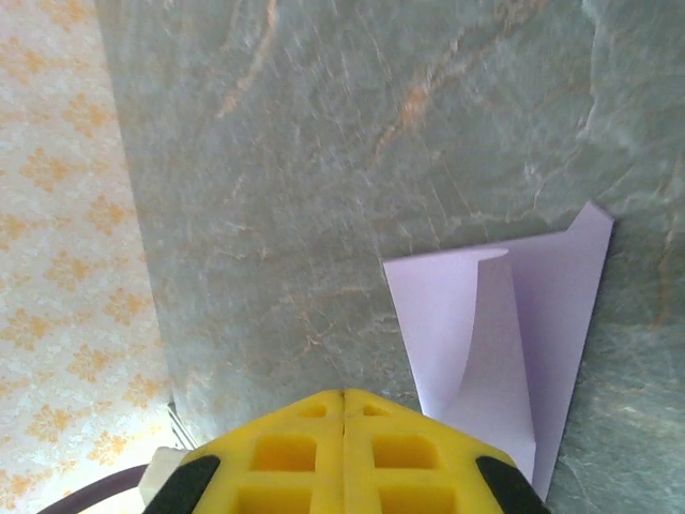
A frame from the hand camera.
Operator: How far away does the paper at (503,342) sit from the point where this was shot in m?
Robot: Roughly 0.116 metres
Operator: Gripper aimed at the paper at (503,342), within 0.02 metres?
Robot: No
